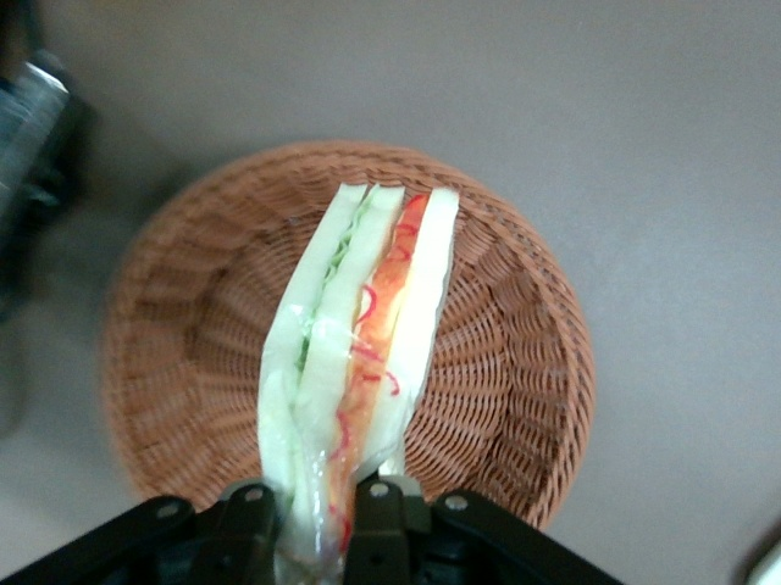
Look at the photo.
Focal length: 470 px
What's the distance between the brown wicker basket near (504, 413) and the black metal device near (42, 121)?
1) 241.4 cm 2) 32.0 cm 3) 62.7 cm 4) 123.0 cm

2

